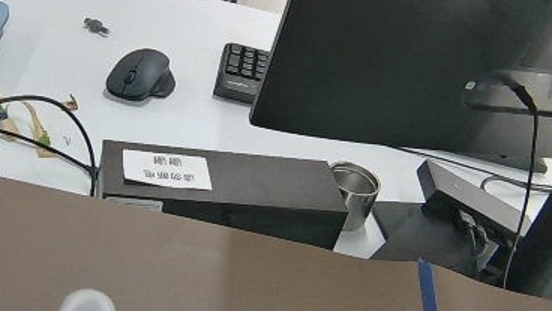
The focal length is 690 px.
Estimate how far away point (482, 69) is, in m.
0.58
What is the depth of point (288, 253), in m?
0.52
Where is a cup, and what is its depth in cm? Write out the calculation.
Location: (356, 182)
Edges: (352, 163), (364, 225)
Size in pixels = √((364 - 352)² + (225 - 163)²) = 63 px
True size ≈ 6.6 cm
Distance = focal length × true size / size in pixels = 690 × 6.6 / 63 = 72.3 cm
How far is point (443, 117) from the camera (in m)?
0.61
